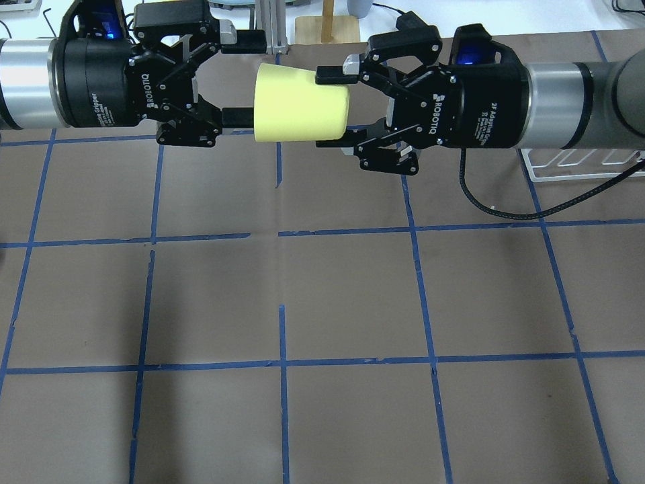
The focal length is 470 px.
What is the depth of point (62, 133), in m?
1.007
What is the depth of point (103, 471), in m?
0.730
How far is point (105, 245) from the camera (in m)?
0.899
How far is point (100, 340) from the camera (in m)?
0.824
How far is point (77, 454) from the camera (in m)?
0.743
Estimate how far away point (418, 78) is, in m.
0.411
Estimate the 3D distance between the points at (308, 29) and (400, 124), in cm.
86.4
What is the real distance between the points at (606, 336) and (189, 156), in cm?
81.8
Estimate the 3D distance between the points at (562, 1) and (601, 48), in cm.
25.5
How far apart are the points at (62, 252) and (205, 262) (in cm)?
28.1
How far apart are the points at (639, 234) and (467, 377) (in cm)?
42.4
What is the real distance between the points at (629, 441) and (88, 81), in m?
0.886
